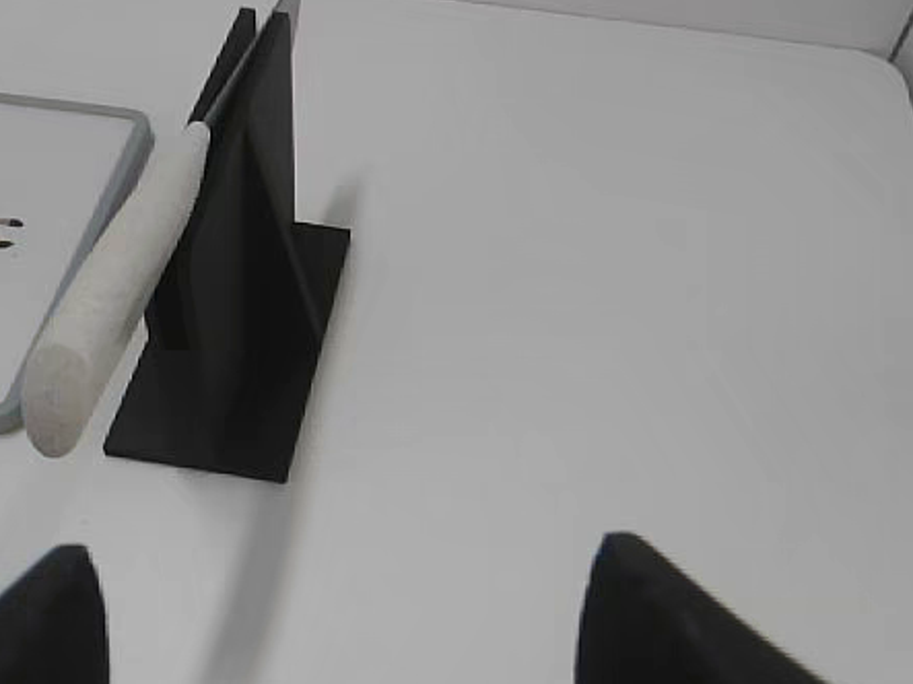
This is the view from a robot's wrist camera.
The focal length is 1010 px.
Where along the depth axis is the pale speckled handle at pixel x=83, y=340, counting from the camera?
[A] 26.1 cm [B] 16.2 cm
A
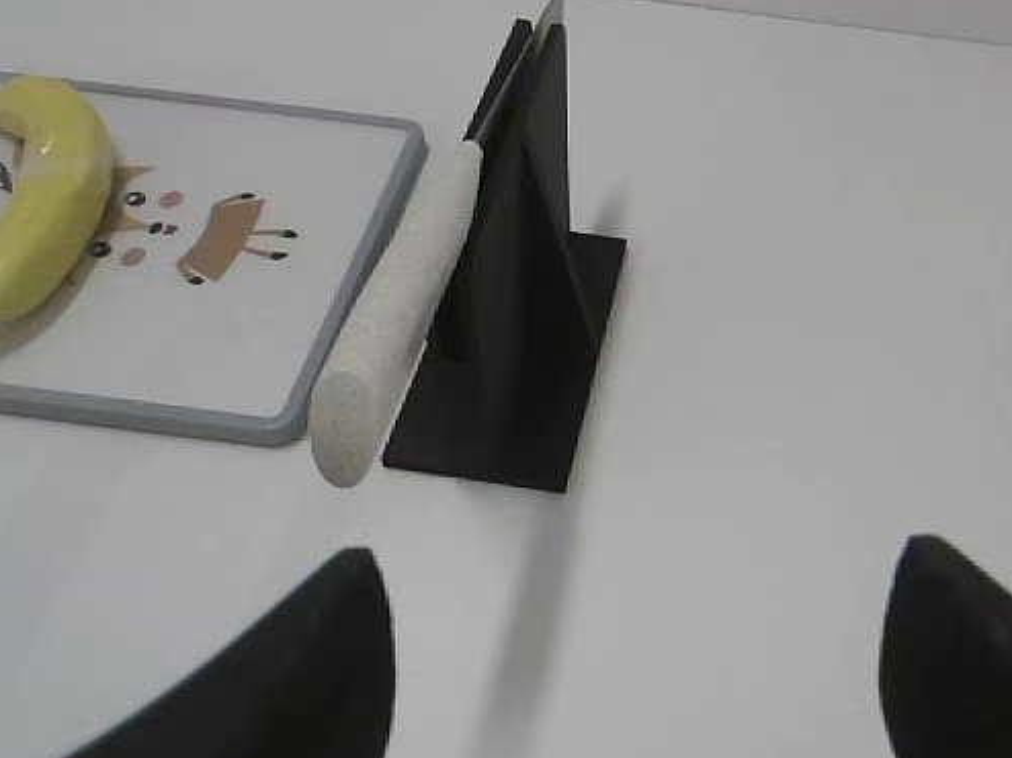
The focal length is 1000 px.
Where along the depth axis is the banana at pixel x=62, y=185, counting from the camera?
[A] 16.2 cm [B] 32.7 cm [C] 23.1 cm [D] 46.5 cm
D
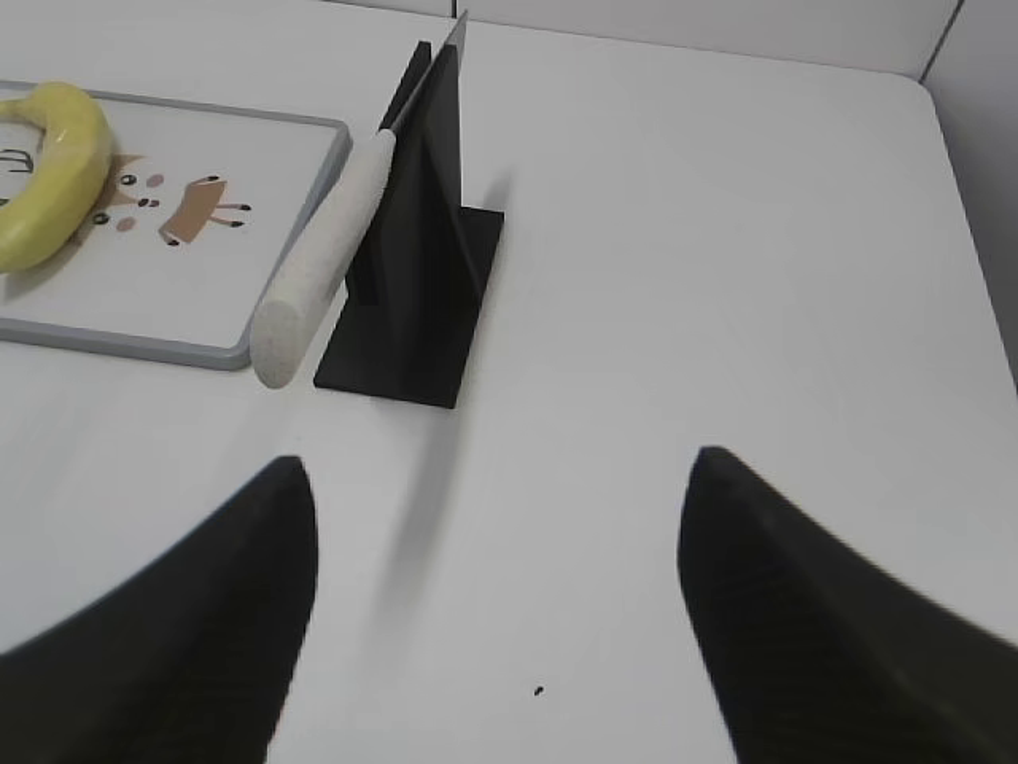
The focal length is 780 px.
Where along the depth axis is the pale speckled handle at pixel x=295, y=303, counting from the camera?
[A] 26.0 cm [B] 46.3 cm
A
